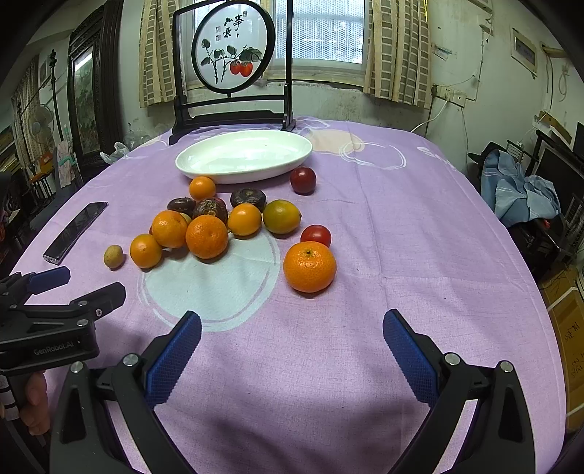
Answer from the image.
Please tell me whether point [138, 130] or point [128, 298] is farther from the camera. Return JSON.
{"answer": "point [138, 130]"}

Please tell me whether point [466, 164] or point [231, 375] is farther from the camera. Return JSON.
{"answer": "point [466, 164]"}

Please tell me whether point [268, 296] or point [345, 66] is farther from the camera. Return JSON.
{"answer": "point [345, 66]"}

